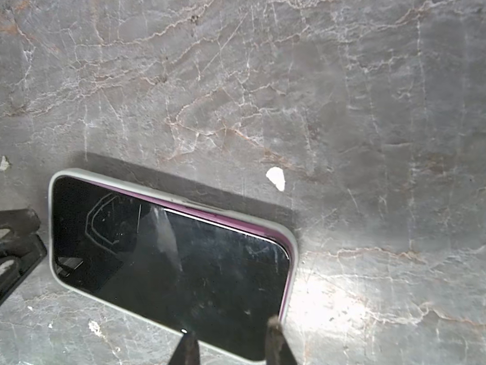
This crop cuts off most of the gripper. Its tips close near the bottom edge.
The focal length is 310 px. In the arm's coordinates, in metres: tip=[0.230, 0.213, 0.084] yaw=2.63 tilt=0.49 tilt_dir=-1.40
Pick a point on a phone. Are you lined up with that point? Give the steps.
Phone: pixel (194, 266)
Where the gripper would land: (267, 269)
Gap right in the picture: about -0.041 m
Gap up in the picture: about -0.003 m
Picture right, in the arm's axes = (cos(yaw), sin(yaw)) = (cos(2.63), sin(2.63)) = (-0.872, 0.490)
Picture up, in the arm's axes = (-sin(yaw), cos(yaw)) = (-0.490, -0.872)
Move = gap right * picture right + gap up * picture up = -0.041 * (-0.872, 0.490) + (-0.003) * (-0.490, -0.872) = (0.037, -0.017) m
Goal = tip + move = (0.230, 0.213) + (0.037, -0.017) = (0.267, 0.196) m
Length of the move = sqrt(0.037^2 + (-0.017)^2) = 0.041 m
Lined up (within 0.02 m)? 0.041 >= 0.02, so no
